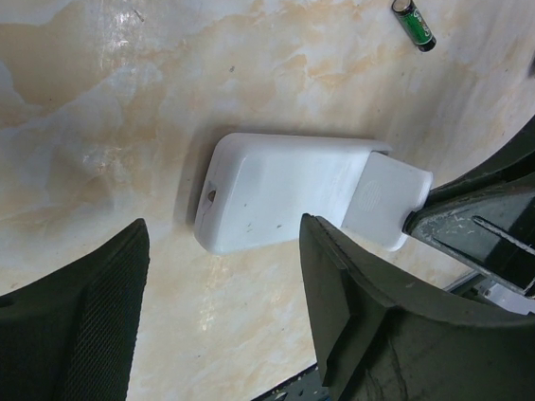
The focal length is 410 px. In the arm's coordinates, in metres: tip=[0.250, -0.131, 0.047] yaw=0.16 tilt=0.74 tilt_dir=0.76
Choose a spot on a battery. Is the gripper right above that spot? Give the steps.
Battery: at (405, 11)
Where the gripper would land: (179, 188)
Error right in the picture ≈ 0.129 m
Error up in the picture ≈ 0.064 m
Picture right, in the arm's axes = (cos(yaw), sin(yaw)) = (cos(0.16), sin(0.16)) = (0.987, 0.159)
Picture up, in the arm's axes = (-sin(yaw), cos(yaw)) = (-0.159, 0.987)
Move = error right × picture right + error up × picture up = 0.129 × (0.987, 0.159) + 0.064 × (-0.159, 0.987) = (0.117, 0.084) m
Target = tip + move = (0.250, -0.131) + (0.117, 0.084) = (0.367, -0.047) m
Distance to move = √(0.117² + 0.084²) = 0.144 m
Lined up (within 0.02 m)? 0.144 ≥ 0.02, so no
